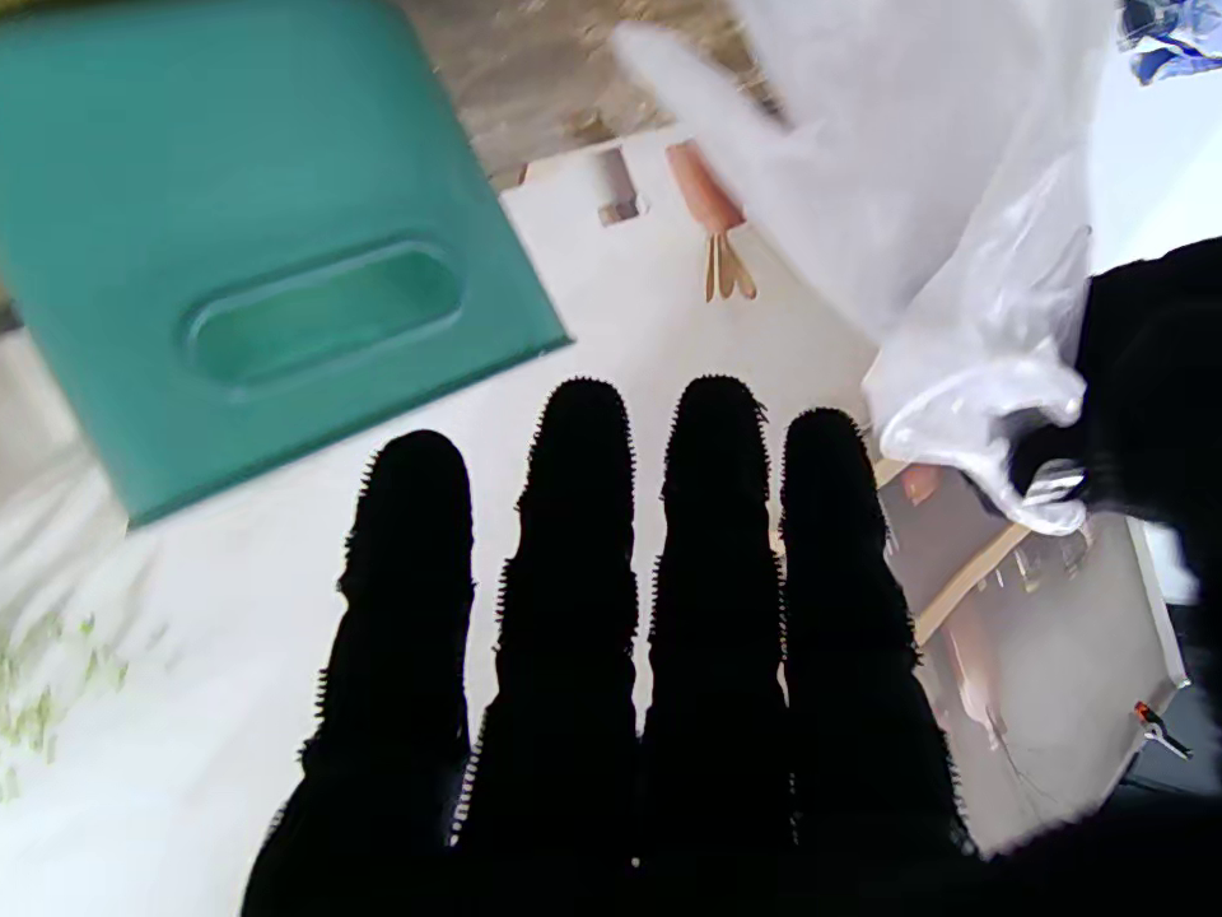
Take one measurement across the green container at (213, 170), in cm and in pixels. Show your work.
True size ≈ 14.6 cm
Edge pixels: (20, 313), (447, 99)
Apparent size = √((447 - 20)² + (313 - 99)²) = 478 px
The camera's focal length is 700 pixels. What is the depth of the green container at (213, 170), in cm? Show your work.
Distance = focal length · true size / apparent size = 700 · 14.6 / 478 = 21.4 cm
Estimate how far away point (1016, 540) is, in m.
1.007
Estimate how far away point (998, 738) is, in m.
0.966
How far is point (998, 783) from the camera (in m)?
0.960
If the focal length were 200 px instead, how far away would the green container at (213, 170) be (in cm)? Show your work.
Distance = focal length · true size / apparent size = 200 · 14.6 / 478 = 6.1 cm
